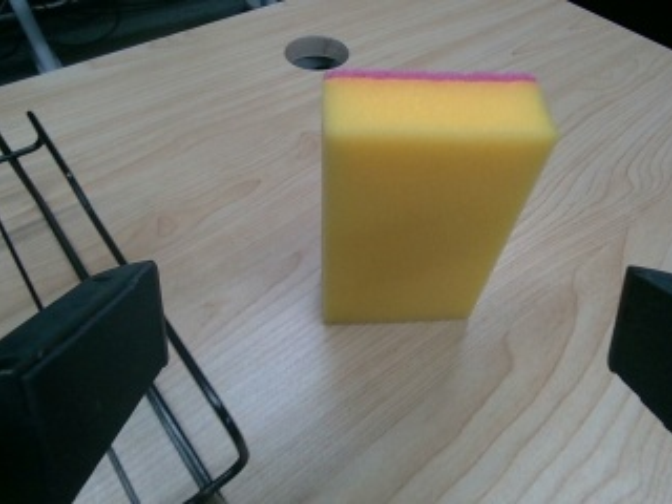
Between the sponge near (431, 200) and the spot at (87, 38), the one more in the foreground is the sponge near (431, 200).
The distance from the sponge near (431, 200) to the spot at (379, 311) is 7.2cm.
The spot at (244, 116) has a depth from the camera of 30.0cm.
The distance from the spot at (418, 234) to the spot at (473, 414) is 8.4cm.
